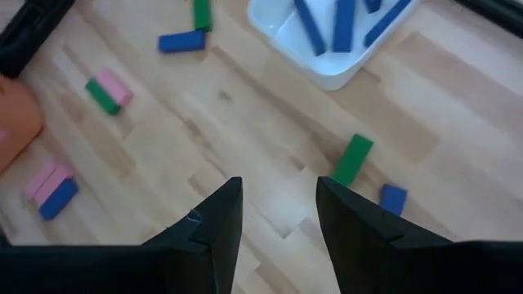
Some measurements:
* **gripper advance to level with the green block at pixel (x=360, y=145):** 20 centimeters
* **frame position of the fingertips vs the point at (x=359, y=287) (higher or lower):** higher
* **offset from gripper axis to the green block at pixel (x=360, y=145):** 11 centimeters to the right, 6 centimeters down
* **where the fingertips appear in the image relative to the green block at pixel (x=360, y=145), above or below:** below
